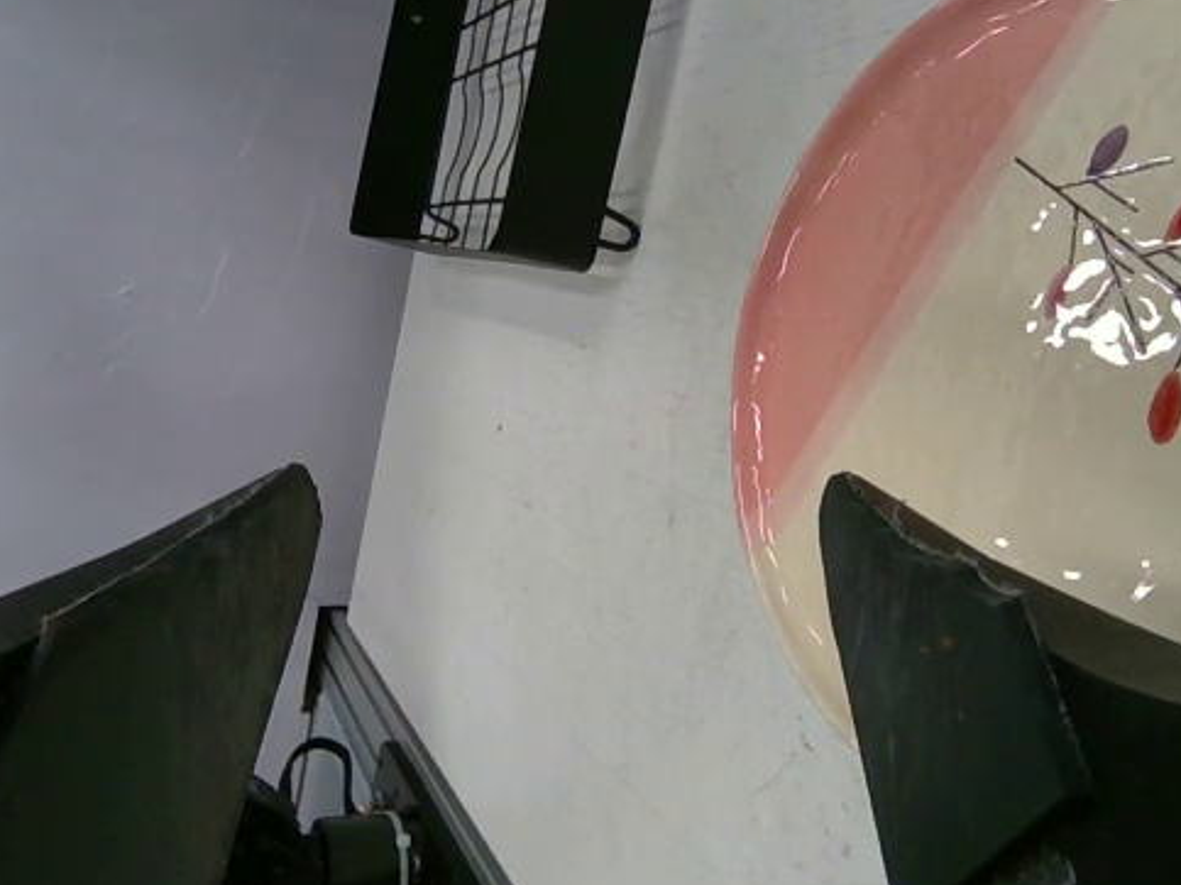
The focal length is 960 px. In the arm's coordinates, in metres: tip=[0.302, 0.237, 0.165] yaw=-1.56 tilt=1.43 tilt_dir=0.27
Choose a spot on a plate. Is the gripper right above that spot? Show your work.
Plate: pixel (1072, 284)
Where the gripper would land: (1094, 575)
Gap right in the picture ≈ 0.011 m (measured parallel to the ground, though from here the point appears left of the landing spot)
Gap up in the picture ≈ 0.065 m
Picture right, in the arm's axes = (cos(yaw), sin(yaw)) = (cos(-1.56), sin(-1.56)) = (0.011, -1.000)
Picture up, in the arm's axes = (-sin(yaw), cos(yaw)) = (1.000, 0.011)
Move = gap right · picture right + gap up · picture up = 0.011 · (0.011, -1.000) + 0.065 · (1.000, 0.011) = (0.065, -0.010) m
Target = tip + move = (0.302, 0.237) + (0.065, -0.010) = (0.367, 0.227) m
Length of the move = √(0.065² + (-0.010)²) = 0.066 m
Lined up (within 0.02 m)? 0.066 ≥ 0.02, so no
